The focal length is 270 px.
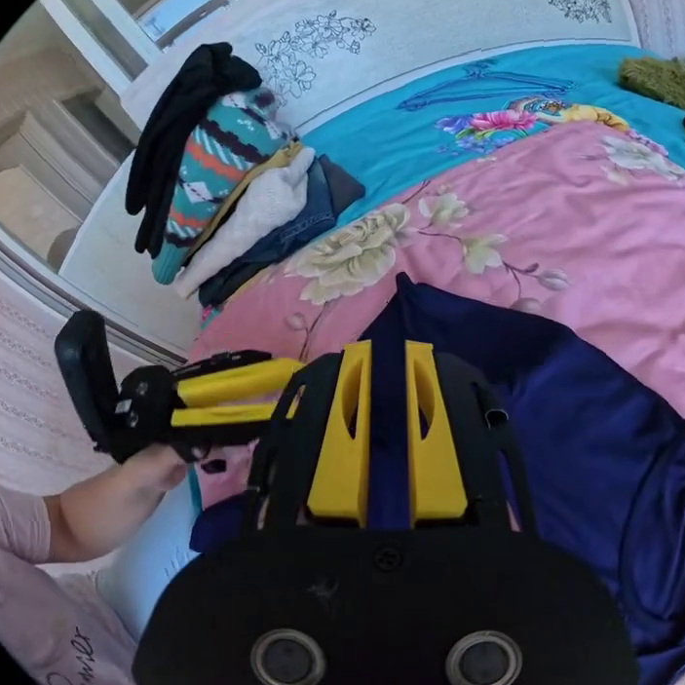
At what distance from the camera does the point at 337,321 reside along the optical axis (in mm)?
337

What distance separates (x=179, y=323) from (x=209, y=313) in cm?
109.8

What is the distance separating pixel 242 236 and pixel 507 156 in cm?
46.6

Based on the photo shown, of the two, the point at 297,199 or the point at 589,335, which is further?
the point at 297,199

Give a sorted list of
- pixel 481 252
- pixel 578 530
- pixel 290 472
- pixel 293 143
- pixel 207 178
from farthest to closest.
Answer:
pixel 293 143 → pixel 207 178 → pixel 481 252 → pixel 578 530 → pixel 290 472

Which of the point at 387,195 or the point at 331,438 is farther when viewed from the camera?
the point at 387,195

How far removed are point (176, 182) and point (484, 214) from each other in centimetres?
47.1

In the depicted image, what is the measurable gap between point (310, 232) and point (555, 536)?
0.520 m

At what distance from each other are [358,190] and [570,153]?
0.379 metres

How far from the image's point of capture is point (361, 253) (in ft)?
1.243

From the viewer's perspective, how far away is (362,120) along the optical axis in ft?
2.072

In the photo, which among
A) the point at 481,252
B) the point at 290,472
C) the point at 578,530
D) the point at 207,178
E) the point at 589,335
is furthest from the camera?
the point at 207,178

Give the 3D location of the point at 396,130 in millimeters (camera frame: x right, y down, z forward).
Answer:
(108, -513, 537)

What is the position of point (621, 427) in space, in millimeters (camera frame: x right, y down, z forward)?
(217, 69, 135)

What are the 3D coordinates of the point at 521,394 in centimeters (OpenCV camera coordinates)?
(14.6, 4.3, 19.1)

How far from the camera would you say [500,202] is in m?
0.294

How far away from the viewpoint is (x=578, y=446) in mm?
153

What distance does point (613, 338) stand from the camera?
6.50 inches

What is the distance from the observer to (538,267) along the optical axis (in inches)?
8.97

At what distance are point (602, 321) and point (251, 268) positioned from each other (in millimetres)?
542

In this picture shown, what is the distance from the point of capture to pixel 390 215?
0.394m

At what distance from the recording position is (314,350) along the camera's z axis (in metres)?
0.331

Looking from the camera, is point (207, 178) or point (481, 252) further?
point (207, 178)
